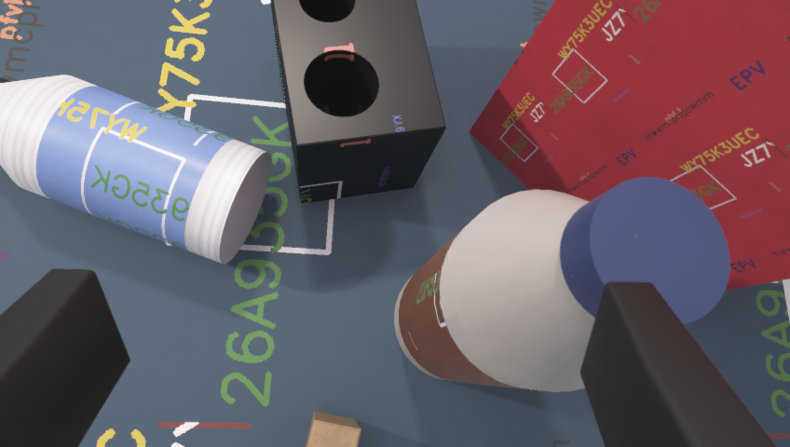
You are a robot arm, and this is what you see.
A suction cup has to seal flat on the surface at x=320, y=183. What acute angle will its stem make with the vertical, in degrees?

around 90°

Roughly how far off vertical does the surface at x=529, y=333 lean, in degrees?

around 27°

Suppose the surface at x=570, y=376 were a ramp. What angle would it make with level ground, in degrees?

around 63°

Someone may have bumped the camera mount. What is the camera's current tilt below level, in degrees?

around 73°

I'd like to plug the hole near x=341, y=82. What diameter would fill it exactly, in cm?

around 3 centimetres

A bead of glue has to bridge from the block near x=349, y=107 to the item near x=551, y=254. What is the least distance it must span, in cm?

around 4 centimetres

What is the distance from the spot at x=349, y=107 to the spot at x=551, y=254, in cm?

around 16 centimetres

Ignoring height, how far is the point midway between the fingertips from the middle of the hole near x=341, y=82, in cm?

around 10 centimetres

